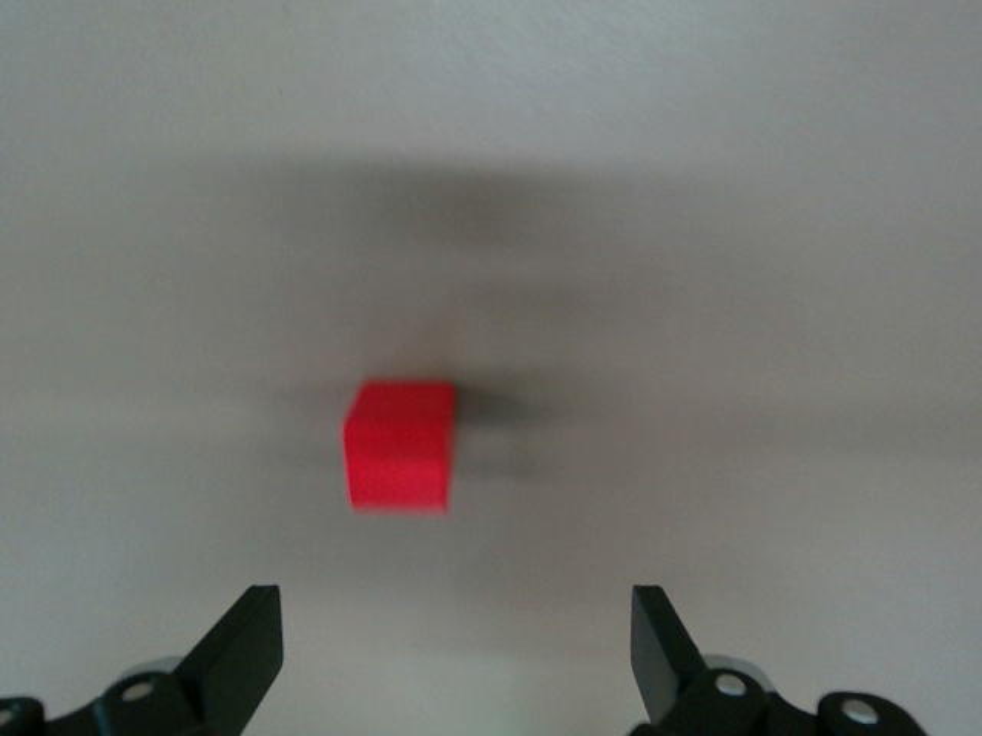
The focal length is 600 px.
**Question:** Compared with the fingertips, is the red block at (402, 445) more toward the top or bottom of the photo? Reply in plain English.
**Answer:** The red block at (402, 445) is closer to the top edge than the fingertips.

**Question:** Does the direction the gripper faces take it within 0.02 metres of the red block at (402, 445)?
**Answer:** no

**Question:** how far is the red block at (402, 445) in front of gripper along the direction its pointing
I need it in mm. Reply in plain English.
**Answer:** Looking down the gripper's axis, the fingertips are behind the red block at (402, 445) by 113 millimetres.

